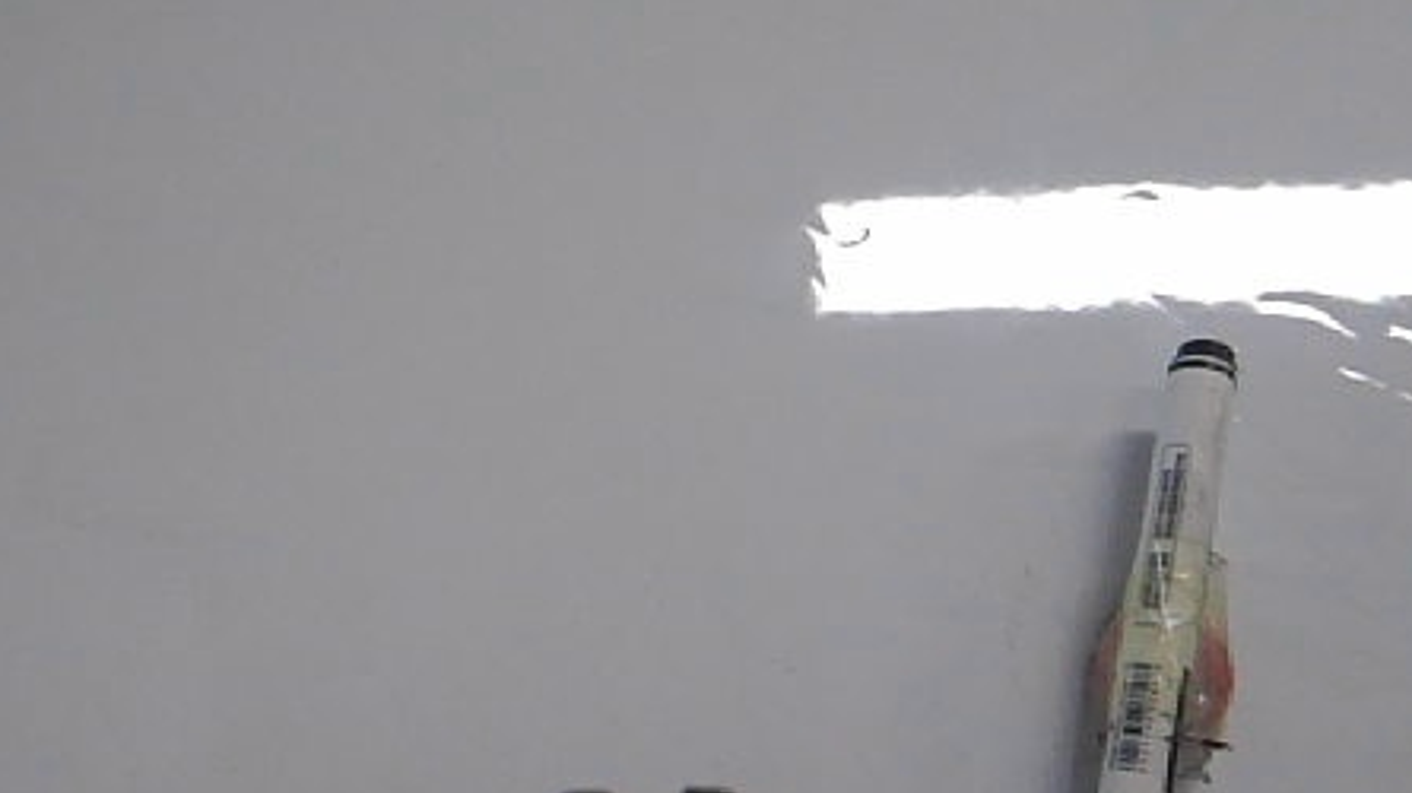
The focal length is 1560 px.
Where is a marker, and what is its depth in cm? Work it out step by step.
Location: (1169, 588)
Opposite edges: (1117, 638), (1200, 645)
Apparent span = √((1200 − 1117)² + (645 − 638)²) = 83 px
Actual span ≈ 1.7 cm
Depth = focal length × actual span ÷ apparent span = 1560 × 1.7 ÷ 83 = 32.0 cm
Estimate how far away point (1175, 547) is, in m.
0.341
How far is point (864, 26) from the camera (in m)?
0.424
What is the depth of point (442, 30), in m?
0.422
